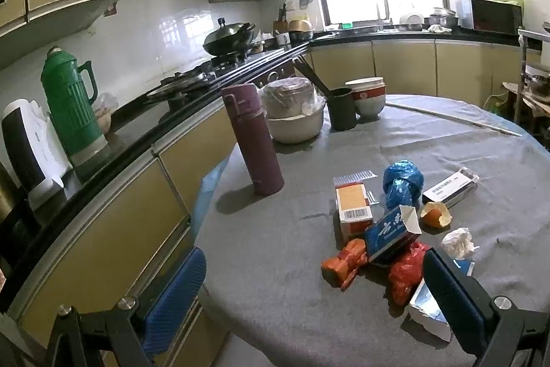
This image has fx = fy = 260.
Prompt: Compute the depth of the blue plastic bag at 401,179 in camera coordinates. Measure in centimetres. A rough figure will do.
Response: 38 cm

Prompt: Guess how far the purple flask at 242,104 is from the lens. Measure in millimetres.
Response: 408 mm

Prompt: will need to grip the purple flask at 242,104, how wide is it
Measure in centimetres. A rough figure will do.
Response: 6 cm

